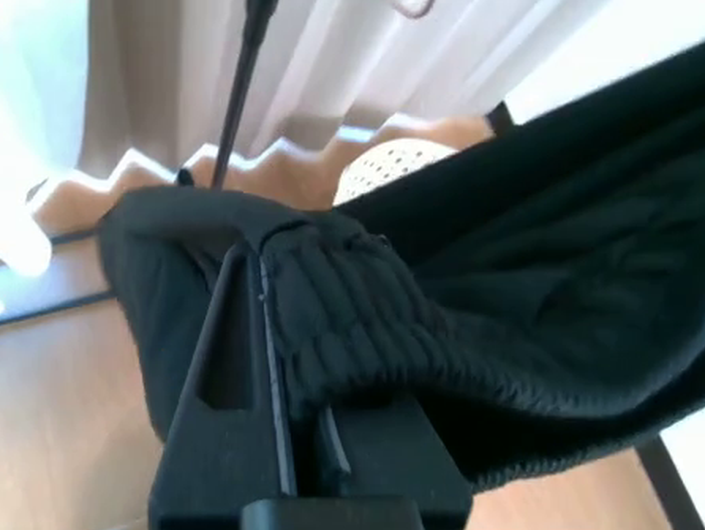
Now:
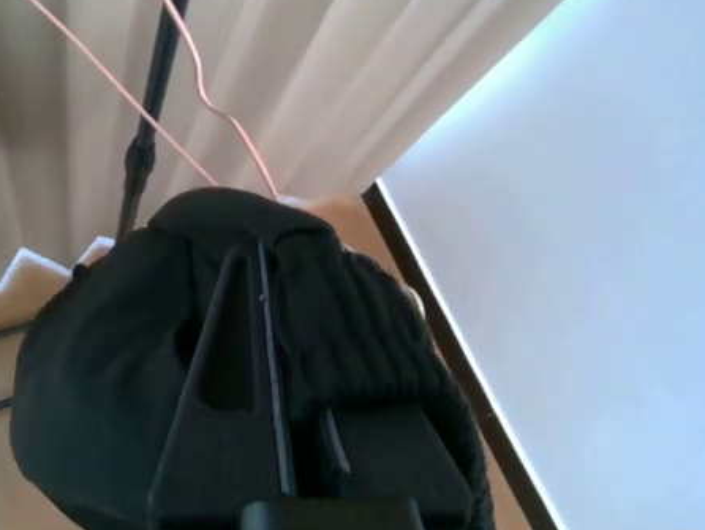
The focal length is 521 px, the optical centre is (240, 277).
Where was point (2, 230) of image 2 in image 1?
[113, 123]
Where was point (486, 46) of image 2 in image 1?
out of view
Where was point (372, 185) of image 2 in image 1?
[499, 104]
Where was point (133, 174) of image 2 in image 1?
[253, 19]
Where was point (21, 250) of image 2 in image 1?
[129, 150]
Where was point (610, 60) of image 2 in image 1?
out of view
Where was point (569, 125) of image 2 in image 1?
out of view
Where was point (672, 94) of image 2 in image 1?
out of view
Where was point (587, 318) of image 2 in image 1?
out of view
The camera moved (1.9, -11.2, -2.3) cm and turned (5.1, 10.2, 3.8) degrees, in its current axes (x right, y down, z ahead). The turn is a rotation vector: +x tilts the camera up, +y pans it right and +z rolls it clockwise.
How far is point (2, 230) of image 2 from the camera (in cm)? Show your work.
In image 1: (113, 123)
Lens distortion: small
With the camera's turn undone = (113, 123) rotated by (-5.1, -10.2, -3.8) degrees = (4, 176)
Disparity in y = 176 - 230 = -54 px
Pixels from centre = 176 - 277 = -101 px
Depth = (focal length * move down - pixels from centre * move ahead) / disparity = (521 * (-11.2) - (-101) * (-2.3)) / (-54) = (-5835.2 - 232.3) / (-54) = -6067.5 / (-54) = 112.4 cm
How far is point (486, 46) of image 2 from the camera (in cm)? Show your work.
In image 1: out of view, so can't triangulate
Depth by eye ~ 109.8 cm
